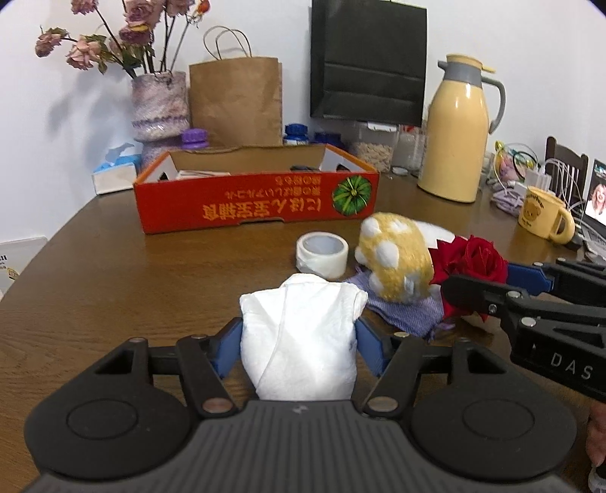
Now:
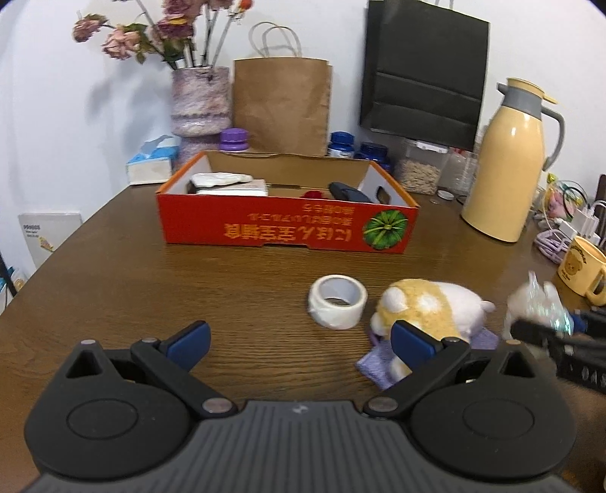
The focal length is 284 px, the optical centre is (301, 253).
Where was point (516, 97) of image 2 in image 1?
[456, 70]
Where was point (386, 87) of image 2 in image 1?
[334, 76]
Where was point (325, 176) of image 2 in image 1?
[286, 161]
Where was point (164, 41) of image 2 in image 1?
[123, 51]
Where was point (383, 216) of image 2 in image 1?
[349, 182]
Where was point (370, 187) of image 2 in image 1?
[330, 166]
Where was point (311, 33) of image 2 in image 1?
[260, 34]
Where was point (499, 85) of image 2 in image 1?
[439, 63]
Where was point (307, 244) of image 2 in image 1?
[282, 217]
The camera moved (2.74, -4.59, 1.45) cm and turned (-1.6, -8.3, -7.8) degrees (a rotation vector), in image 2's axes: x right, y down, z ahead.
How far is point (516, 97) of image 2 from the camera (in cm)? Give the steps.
Match in image 1: (456, 70)
Lens distortion: too large to triangulate
Depth ≈ 33.9 cm
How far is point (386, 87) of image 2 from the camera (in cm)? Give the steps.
Match in image 1: (334, 76)
Lens distortion: too large to triangulate
Depth ≈ 47.3 cm
